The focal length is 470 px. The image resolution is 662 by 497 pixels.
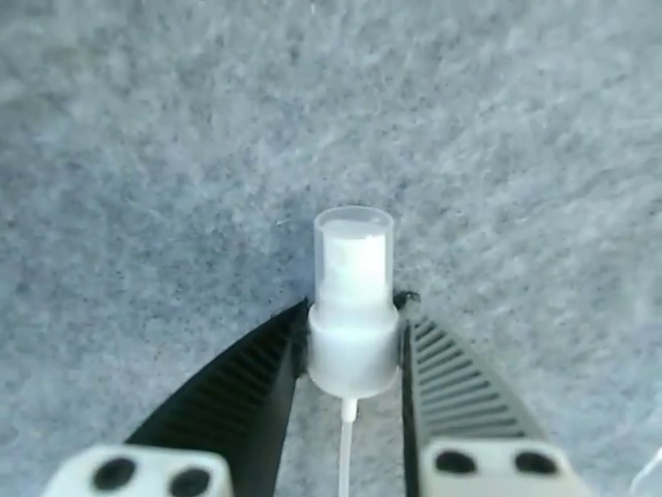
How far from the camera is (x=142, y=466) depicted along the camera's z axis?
74 mm

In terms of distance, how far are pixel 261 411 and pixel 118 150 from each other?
0.06 metres

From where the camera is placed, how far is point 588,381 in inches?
5.31

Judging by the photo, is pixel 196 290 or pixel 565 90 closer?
pixel 565 90

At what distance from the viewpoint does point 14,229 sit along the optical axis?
11.1cm

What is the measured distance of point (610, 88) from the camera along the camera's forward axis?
0.10m

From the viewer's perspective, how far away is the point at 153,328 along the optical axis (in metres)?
0.12

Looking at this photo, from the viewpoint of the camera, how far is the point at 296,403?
139 mm

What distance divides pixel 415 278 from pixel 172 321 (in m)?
0.07

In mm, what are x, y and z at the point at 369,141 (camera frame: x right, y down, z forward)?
(9, -23, 100)

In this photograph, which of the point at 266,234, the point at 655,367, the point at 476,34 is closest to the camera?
the point at 476,34

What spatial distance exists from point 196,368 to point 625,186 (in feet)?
0.39

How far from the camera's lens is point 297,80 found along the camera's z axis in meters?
0.09

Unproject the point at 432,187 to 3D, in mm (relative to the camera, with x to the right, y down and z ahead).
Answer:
(23, -13, 106)

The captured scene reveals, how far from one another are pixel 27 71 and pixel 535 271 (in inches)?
4.77

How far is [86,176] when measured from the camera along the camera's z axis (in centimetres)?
10.4

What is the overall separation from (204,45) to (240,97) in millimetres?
12

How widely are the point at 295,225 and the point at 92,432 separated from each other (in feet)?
0.32

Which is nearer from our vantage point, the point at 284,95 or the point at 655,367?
the point at 284,95

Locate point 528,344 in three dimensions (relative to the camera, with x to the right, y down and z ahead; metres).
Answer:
(0.054, 0.026, 0.128)

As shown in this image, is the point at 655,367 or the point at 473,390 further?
the point at 655,367

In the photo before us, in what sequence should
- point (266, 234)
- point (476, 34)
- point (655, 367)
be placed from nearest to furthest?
point (476, 34)
point (266, 234)
point (655, 367)

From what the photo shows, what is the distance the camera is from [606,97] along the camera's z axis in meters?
0.10
